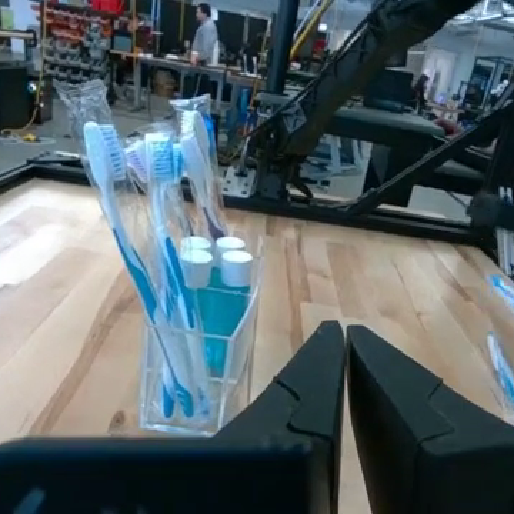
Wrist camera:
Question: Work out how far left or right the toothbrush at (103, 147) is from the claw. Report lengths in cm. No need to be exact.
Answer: Left: 11 cm.

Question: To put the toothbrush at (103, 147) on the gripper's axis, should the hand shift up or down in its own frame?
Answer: Up.

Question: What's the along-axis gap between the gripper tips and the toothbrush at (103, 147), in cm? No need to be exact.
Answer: Approx. 13 cm.

